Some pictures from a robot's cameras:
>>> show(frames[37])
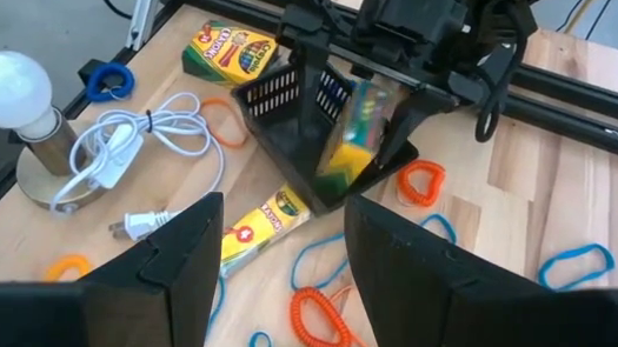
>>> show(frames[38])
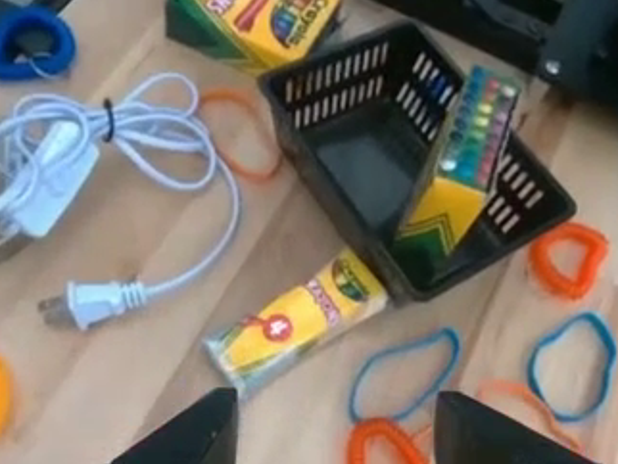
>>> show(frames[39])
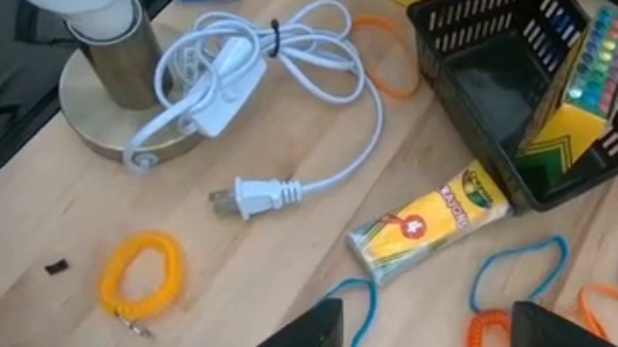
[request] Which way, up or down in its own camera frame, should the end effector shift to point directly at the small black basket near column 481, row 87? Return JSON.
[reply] {"estimate": "up"}
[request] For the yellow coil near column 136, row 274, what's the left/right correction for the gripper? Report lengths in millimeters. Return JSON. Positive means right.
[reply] {"right_mm": -157}
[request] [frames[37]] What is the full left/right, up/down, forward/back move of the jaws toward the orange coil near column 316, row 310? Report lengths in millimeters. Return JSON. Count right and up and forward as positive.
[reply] {"right_mm": 41, "up_mm": -189, "forward_mm": 153}
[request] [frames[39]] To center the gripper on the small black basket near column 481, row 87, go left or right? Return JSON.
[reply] {"estimate": "right"}
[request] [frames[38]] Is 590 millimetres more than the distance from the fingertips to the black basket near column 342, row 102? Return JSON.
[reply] {"estimate": true}
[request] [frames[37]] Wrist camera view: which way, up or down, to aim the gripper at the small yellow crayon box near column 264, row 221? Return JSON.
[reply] {"estimate": "down"}
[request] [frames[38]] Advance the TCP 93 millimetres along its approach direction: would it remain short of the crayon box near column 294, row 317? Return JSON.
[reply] {"estimate": true}
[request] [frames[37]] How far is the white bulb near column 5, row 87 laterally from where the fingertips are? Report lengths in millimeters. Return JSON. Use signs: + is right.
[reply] {"right_mm": -188}
